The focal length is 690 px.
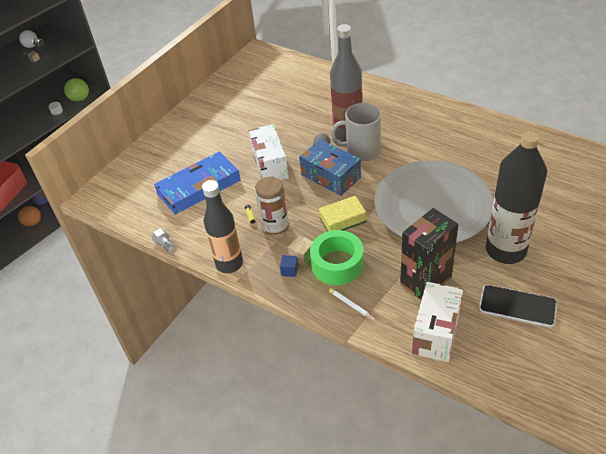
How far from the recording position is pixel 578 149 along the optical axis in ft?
5.40

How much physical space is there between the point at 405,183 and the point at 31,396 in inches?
52.39

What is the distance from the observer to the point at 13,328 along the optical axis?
2296mm

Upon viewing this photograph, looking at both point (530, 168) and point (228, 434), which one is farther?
point (228, 434)

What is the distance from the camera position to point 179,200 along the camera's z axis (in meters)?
1.58

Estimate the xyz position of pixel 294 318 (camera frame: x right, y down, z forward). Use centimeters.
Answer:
(-1.7, 18.5, 138.6)

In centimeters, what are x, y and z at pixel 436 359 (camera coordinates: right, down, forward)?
(25.1, 25.1, 128.6)

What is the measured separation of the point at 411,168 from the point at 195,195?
20.10 inches

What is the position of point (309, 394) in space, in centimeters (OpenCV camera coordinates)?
(2.0, 49.7, 204.0)

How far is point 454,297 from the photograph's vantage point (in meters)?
1.28

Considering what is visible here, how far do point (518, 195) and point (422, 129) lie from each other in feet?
1.67

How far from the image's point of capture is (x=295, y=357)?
6.990 ft

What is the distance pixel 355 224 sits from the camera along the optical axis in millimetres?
1526

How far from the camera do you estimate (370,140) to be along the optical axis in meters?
1.63

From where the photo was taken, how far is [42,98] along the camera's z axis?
8.174 ft

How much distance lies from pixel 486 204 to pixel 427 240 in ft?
1.03

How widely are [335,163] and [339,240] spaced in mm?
217

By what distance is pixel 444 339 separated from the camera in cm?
122.9

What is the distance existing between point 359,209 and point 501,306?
37.6 cm
